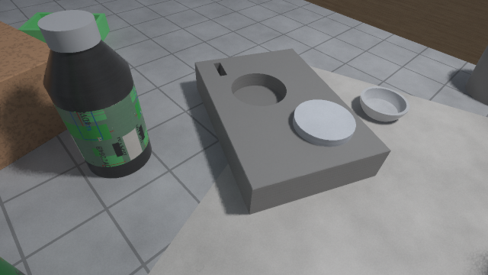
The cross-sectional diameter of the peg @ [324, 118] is 5.1 cm.
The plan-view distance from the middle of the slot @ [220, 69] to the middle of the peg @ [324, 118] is 12.3 cm.
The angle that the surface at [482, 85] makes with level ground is 84 deg.
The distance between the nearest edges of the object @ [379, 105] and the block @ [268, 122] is 3.8 cm.
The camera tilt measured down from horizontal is 45 deg.
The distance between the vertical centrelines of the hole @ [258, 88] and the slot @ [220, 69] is 5.1 cm.
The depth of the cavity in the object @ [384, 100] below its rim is 1.1 cm.
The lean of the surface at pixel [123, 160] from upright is 1 deg.
